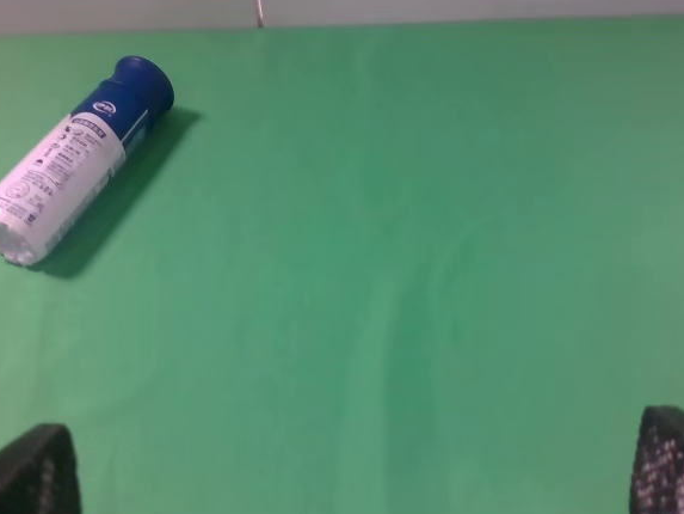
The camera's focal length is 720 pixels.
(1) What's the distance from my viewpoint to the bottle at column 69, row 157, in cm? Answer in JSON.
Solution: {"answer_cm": 46.0}
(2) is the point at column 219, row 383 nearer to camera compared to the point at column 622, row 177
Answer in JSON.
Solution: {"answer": true}
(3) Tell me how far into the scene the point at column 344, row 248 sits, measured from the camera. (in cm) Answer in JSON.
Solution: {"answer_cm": 46.7}
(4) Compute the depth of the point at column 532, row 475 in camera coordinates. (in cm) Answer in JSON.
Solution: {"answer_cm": 36.1}
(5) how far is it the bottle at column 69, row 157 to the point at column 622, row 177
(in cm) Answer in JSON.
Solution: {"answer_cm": 37.1}
